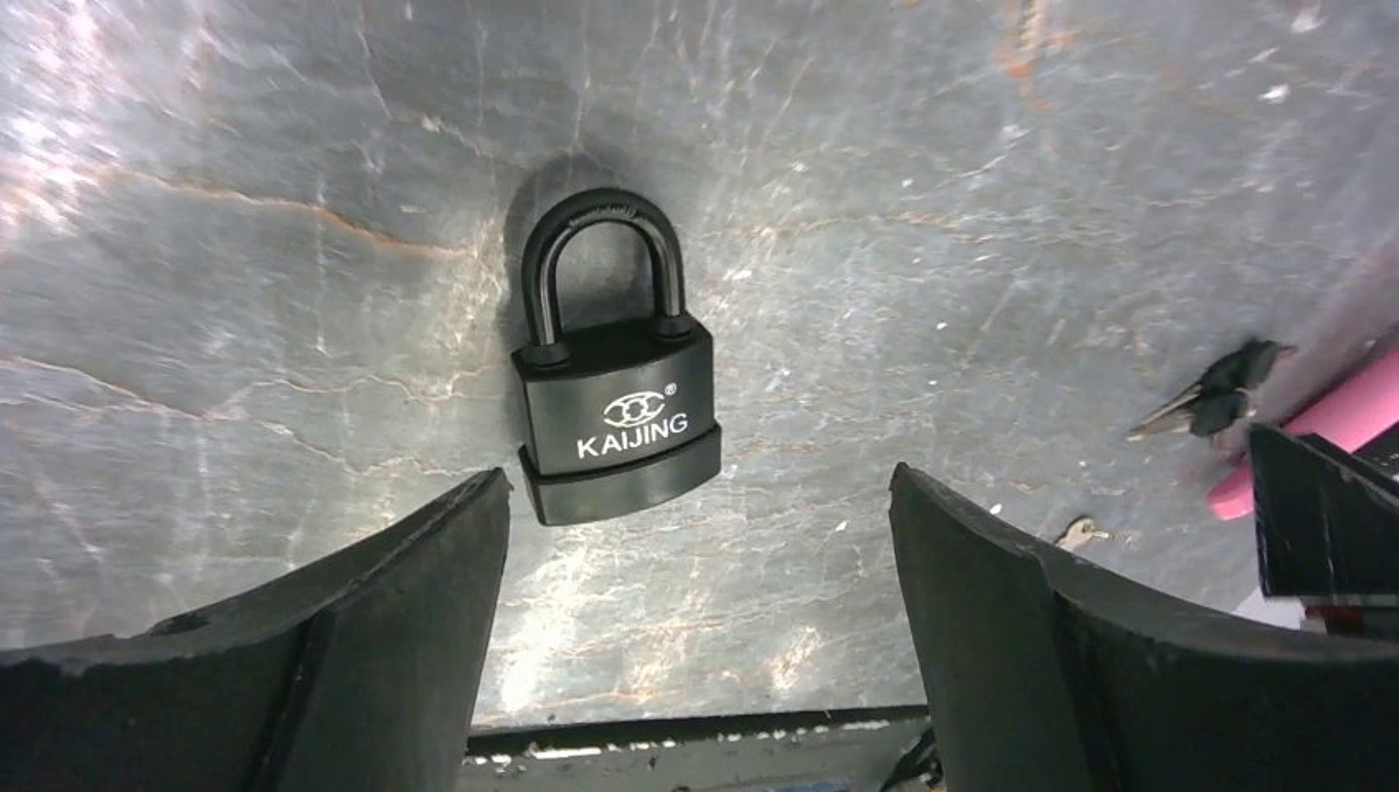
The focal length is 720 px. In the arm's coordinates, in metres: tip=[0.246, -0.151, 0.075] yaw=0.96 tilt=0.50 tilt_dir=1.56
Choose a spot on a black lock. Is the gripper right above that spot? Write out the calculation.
Black lock: at (619, 452)
Spot straight below the gripper: (630, 380)
Gap right in the image ≈ -0.005 m
Gap up in the image ≈ -0.021 m
Image right, in the arm's axes = (cos(yaw), sin(yaw)) = (cos(0.96), sin(0.96)) = (0.574, 0.819)
Image up, in the arm's axes = (-sin(yaw), cos(yaw)) = (-0.819, 0.574)
Move = gap right × image right + gap up × image up = -0.005 × (0.574, 0.819) + (-0.021) × (-0.819, 0.574) = (0.014, -0.016) m
Target = tip + move = (0.246, -0.151) + (0.014, -0.016) = (0.260, -0.167) m
Length of the move = √(0.014² + (-0.016)²) = 0.021 m
Lined up (within 0.02 m)? 0.021 ≥ 0.02, so no
